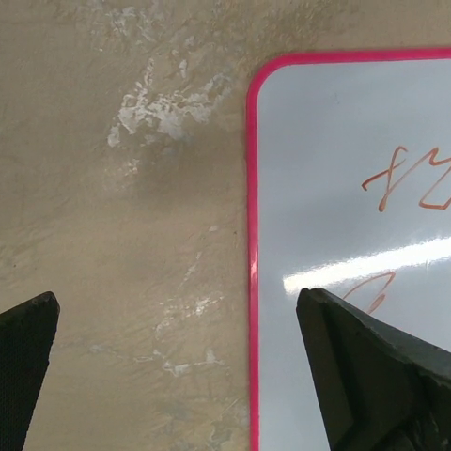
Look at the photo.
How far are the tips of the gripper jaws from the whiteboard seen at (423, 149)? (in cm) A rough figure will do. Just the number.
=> 17
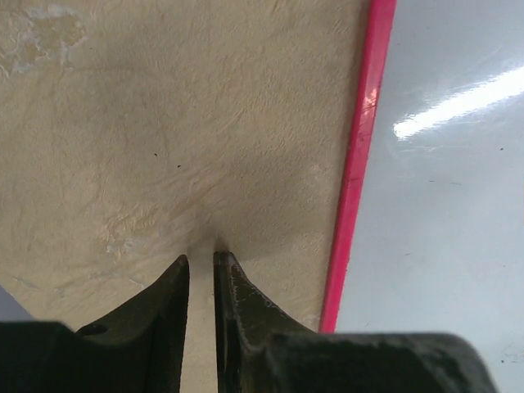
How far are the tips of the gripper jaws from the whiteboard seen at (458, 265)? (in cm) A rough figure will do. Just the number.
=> 10
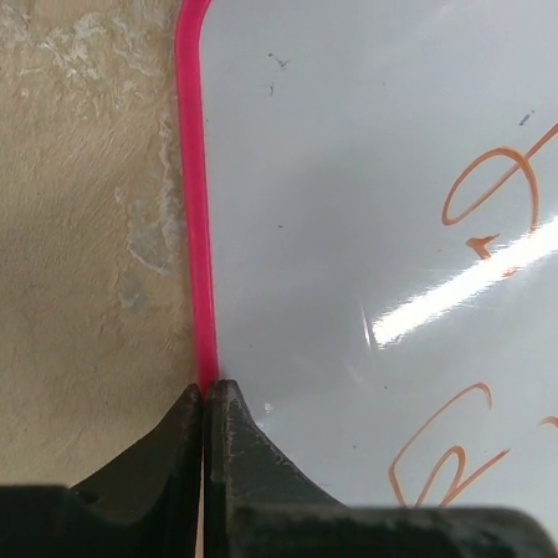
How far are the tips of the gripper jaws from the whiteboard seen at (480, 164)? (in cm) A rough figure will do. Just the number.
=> 9
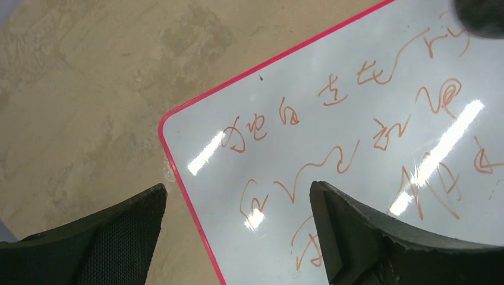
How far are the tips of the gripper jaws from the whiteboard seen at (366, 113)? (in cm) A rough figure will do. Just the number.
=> 19
